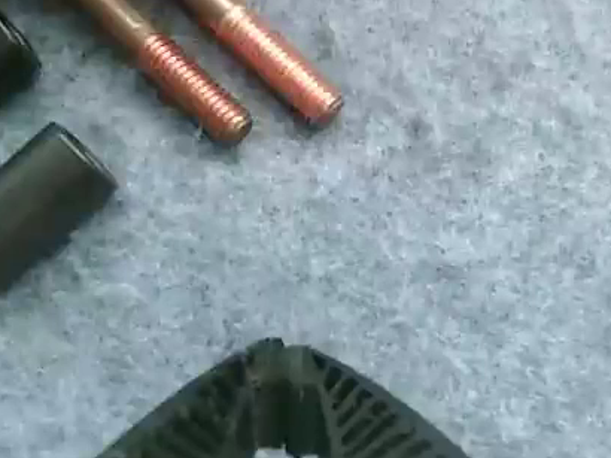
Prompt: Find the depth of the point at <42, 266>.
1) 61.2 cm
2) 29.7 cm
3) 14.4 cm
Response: 3

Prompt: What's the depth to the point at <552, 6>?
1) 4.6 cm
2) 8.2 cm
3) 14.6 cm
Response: 3

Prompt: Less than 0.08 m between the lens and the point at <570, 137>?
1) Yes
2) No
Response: 2

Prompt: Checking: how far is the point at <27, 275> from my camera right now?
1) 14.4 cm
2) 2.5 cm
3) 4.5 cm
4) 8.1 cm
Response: 1

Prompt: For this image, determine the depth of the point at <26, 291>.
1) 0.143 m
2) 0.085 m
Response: 1

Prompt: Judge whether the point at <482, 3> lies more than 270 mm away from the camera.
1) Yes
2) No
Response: 2

